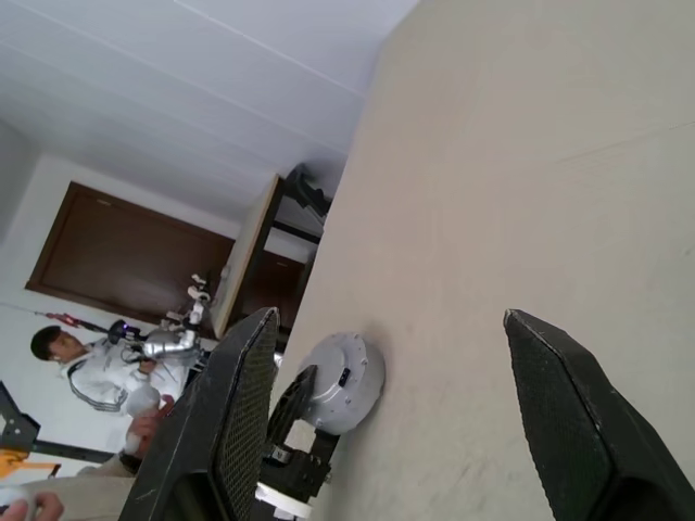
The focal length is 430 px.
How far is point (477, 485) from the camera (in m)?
0.231
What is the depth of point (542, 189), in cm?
26.9
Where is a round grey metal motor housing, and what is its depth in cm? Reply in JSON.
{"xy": [351, 375], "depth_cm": 35.8}
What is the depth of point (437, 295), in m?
0.339
